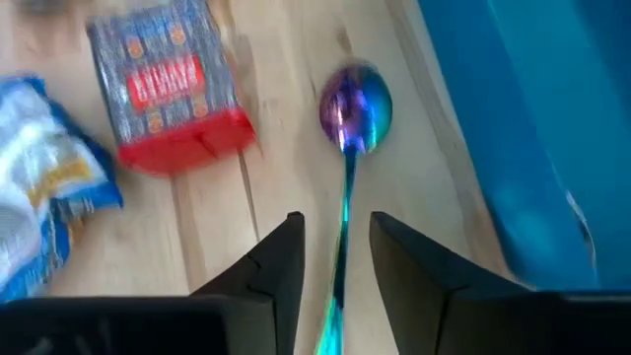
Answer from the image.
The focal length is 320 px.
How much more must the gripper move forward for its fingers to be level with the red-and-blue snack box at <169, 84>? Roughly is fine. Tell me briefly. About 0.07 m along the axis.
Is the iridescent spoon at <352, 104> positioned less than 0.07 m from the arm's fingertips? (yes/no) No.
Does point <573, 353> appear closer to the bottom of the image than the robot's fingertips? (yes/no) Yes.
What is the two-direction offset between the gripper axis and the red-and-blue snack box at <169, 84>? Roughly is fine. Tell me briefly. 0.08 m left and 0.04 m up in the tool frame.
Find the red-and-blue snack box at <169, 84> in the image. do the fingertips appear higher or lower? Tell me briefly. In the image, the fingertips appear lower than the red-and-blue snack box at <169, 84>.
